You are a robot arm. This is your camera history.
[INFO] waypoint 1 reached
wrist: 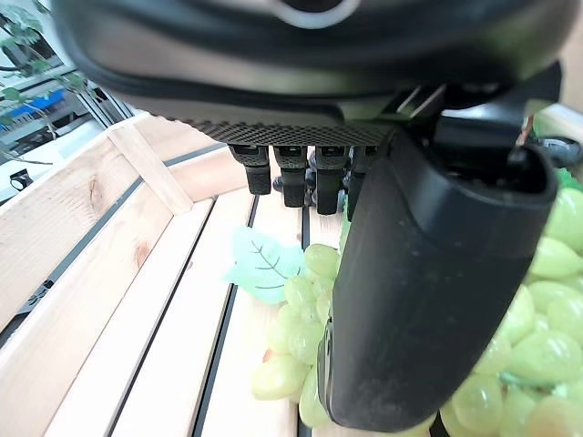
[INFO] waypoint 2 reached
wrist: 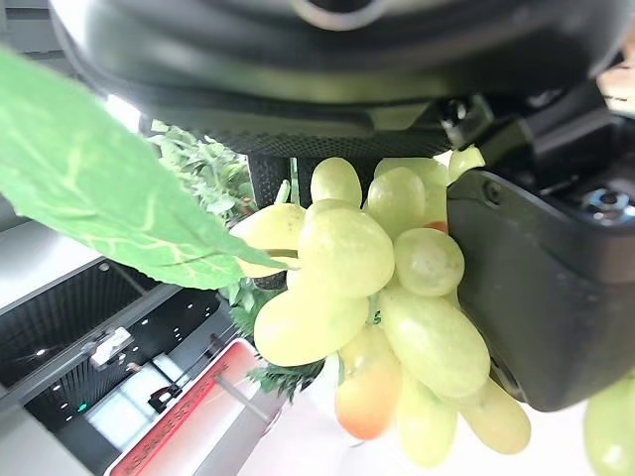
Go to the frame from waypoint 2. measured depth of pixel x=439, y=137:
7.4 cm.
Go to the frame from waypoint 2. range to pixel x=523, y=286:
6.5 cm.
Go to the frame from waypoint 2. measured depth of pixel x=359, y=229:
7.3 cm.
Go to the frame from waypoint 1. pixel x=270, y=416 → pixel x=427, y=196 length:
15.9 cm.
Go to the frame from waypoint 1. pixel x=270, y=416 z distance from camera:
15.6 cm.
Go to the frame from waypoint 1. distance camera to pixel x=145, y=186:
34.0 cm.
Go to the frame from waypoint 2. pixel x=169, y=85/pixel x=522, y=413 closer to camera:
Pixel x=169, y=85.
